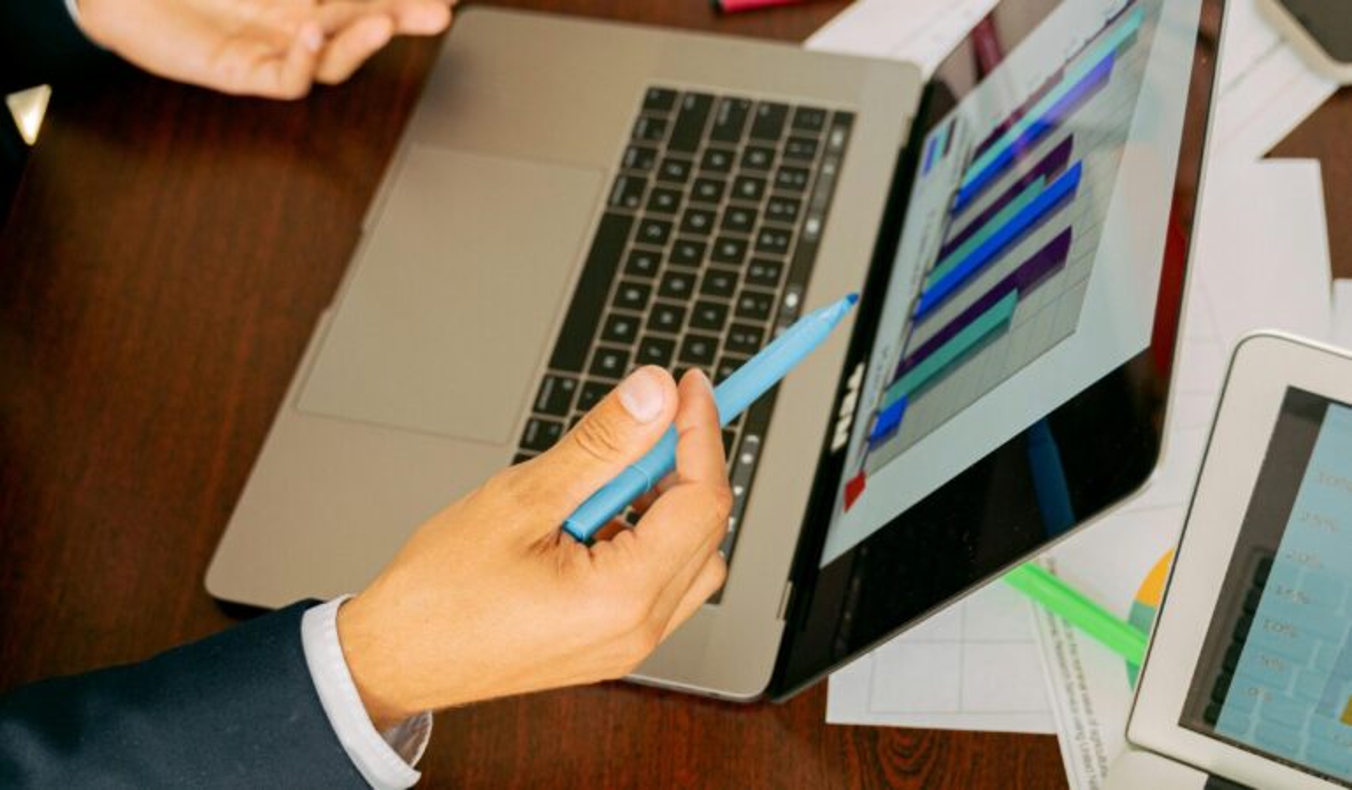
* **measured depth of the laptop keyboard (mm):** 1214
* **greater camera distance (the keyboard key near (590,294), the blue pen):** keyboard key
* **farther from camera (the white paper sheet near (952,673) vs the spot at pixel (1150,387)):** white paper sheet near (952,673)
* **far object the spot at pixel (534,648) vs the spot at pixel (295,406):** spot at pixel (295,406)
* **farther object (the spot at pixel (483,225) | the green marker):** spot at pixel (483,225)
